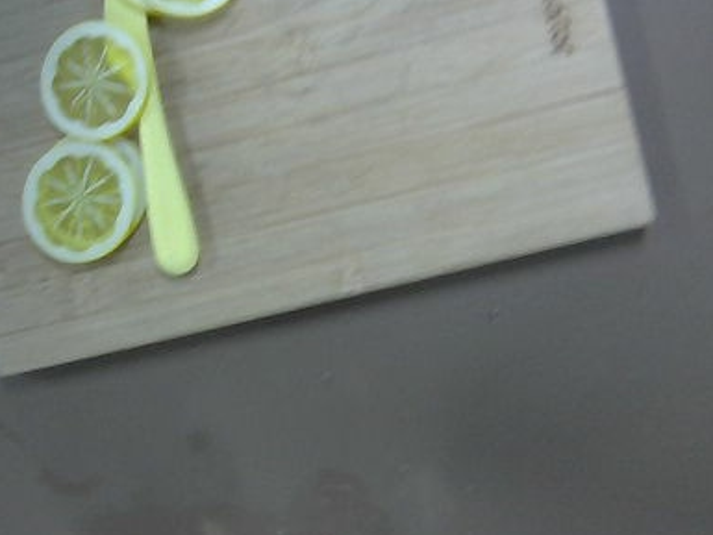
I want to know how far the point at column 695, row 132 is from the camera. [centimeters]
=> The point at column 695, row 132 sits about 41.4 cm away.
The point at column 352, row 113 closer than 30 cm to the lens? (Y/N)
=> N
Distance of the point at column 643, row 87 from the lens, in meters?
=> The depth is 0.416 m.
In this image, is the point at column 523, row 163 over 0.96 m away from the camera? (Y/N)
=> N
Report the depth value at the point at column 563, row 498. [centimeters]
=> Roughly 41.9 cm.
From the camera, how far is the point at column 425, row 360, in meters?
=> About 0.424 m from the camera.
